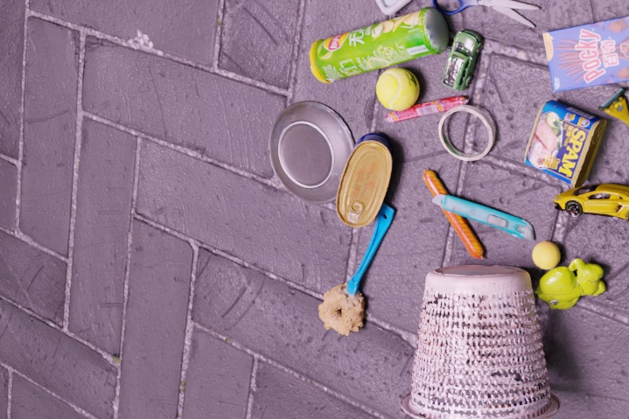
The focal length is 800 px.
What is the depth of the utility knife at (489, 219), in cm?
119.9
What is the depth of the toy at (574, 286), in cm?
114.6
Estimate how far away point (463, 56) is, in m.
1.160
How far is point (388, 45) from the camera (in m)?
1.180
